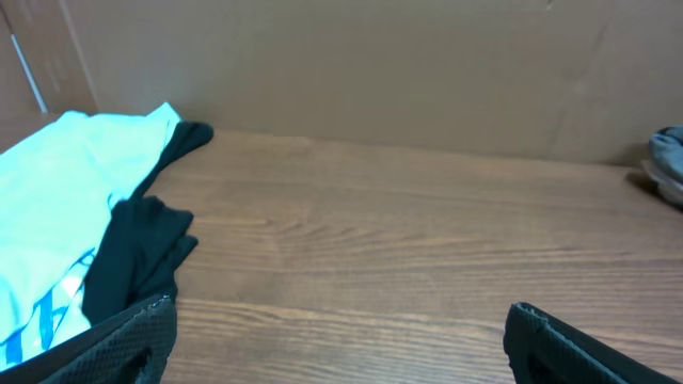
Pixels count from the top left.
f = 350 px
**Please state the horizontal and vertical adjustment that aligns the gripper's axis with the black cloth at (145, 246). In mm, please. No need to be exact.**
left by 179, then down by 110

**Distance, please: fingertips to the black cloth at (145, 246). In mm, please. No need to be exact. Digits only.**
282

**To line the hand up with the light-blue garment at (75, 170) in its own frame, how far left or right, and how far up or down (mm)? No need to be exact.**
left by 302, then down by 75

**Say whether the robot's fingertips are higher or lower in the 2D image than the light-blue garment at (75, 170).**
lower

